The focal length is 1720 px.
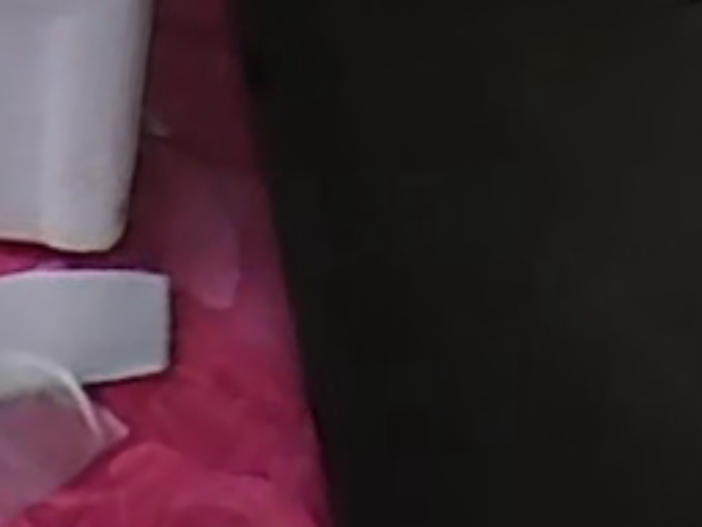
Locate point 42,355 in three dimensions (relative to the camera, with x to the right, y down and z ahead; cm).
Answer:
(-11.0, 3.3, 61.2)

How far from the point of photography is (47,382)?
606 mm

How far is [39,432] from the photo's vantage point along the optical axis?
588 millimetres

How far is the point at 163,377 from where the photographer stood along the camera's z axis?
62.9cm

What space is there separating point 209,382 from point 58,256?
8.6 cm

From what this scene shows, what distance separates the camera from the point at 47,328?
623 millimetres

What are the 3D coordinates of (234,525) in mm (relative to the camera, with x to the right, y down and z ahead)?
(-39, 87, 579)

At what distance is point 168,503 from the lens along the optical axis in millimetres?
581

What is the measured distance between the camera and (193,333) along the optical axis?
2.174 feet

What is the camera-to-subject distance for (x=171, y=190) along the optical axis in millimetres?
728

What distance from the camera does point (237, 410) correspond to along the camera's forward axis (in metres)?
0.634

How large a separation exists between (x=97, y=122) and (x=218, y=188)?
0.114 meters

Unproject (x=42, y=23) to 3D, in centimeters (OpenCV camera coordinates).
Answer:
(-11.1, -8.7, 61.2)

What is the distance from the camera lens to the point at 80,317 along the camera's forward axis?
636mm
